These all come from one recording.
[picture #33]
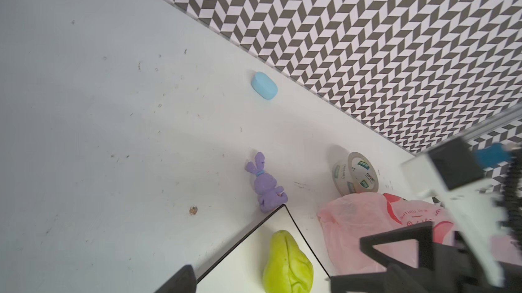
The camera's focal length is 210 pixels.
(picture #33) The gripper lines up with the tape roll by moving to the right.
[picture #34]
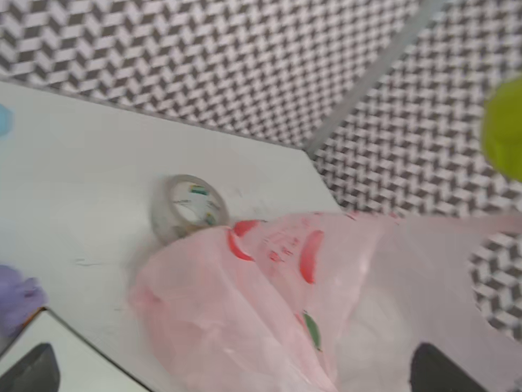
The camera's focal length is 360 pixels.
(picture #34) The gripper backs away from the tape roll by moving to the right.
